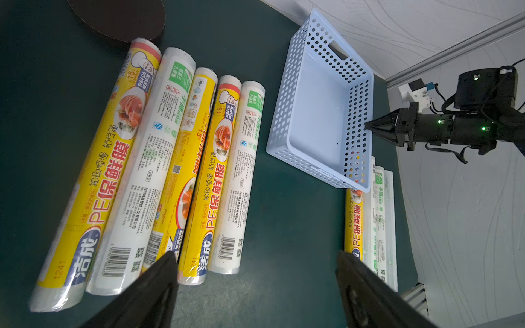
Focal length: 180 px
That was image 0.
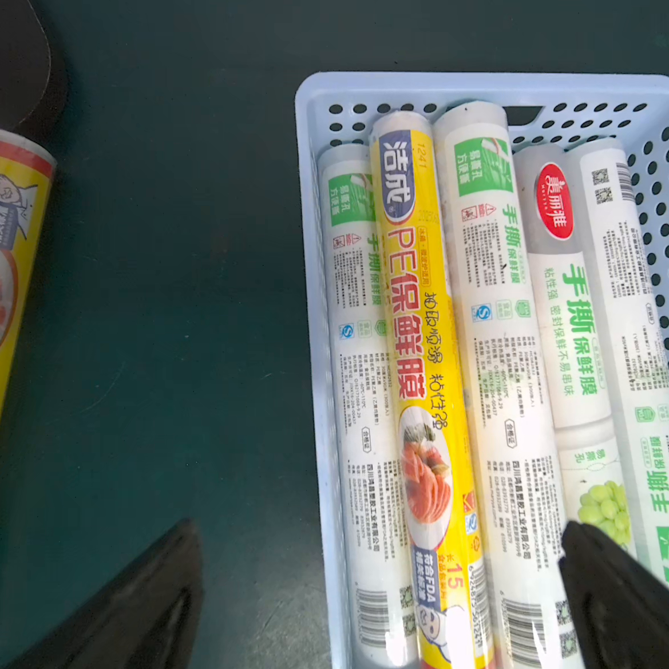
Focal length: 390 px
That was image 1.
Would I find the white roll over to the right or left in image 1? Right.
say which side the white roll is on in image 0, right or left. Left.
